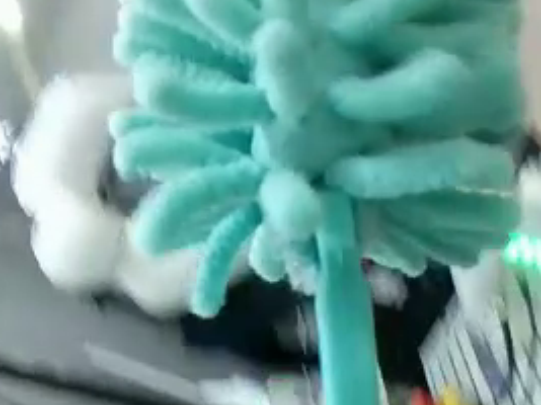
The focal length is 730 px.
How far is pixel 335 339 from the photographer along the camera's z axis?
0.140 meters

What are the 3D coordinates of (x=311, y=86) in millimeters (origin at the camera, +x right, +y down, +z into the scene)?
(8, -24, 148)

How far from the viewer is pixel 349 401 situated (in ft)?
0.439

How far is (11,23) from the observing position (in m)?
4.411

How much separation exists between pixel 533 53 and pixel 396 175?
86.2cm

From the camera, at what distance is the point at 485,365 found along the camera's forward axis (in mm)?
1023

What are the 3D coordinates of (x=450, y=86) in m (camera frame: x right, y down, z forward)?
(0.036, -0.025, 0.146)

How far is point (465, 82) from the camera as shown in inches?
5.83

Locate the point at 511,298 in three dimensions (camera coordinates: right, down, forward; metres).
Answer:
(0.327, 0.125, 0.947)

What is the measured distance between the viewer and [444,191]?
6.37 inches

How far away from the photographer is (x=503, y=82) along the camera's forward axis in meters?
0.154

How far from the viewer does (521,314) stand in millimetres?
944

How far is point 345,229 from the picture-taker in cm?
15.1
